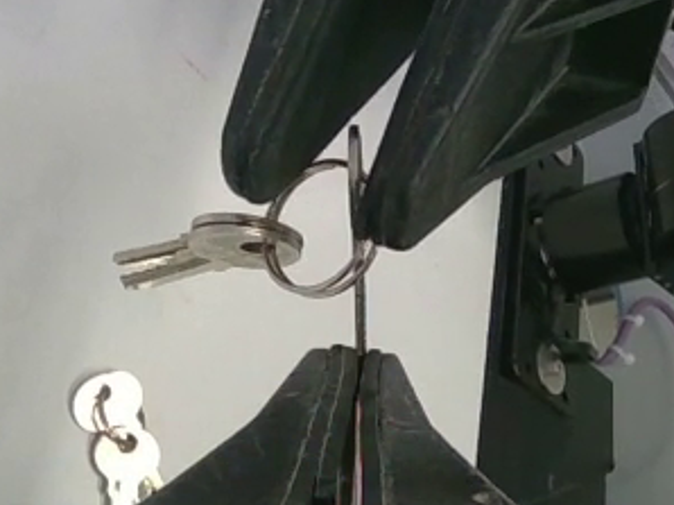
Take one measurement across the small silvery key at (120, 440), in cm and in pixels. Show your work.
Physical size ≈ 1.8 cm
Opposite edges: (90, 452), (145, 432)
Size in the image = √((145 - 90)² + (452 - 432)²) = 59 px
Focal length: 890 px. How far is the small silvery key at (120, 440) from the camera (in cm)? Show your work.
Distance = focal length × physical size / size in the image = 890 × 1.8 / 59 = 27.2 cm
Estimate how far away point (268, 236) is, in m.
0.146
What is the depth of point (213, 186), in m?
0.339
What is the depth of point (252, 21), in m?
0.379
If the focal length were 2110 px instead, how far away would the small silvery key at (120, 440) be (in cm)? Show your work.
Distance = focal length × physical size / size in the image = 2110 × 1.8 / 59 = 64.4 cm
